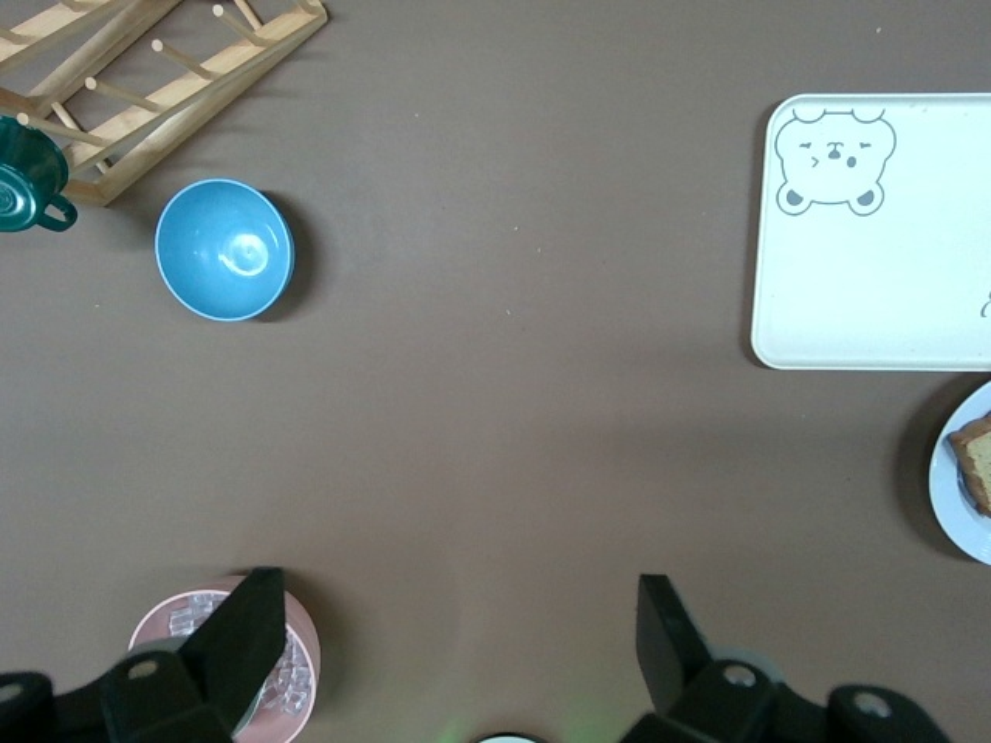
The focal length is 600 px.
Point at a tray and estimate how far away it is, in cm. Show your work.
Position in the image: (875, 194)
Opposite edges: (870, 95), (870, 369)
Size in pixels = 369 - 95 = 274 px
True size ≈ 26.8 cm
Distance = focal length × true size / size in pixels = 600 × 26.8 / 274 = 58.7 cm
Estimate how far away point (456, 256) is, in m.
0.619
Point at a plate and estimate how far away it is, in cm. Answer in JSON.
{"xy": [957, 517], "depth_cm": 61.5}
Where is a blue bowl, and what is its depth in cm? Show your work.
Position in the image: (222, 236)
Opposite edges: (176, 297), (270, 203)
Size in pixels = √((270 - 176)² + (297 - 203)²) = 133 px
True size ≈ 13.3 cm
Distance = focal length × true size / size in pixels = 600 × 13.3 / 133 = 60.0 cm
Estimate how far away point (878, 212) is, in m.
0.591
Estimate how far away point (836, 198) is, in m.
0.590
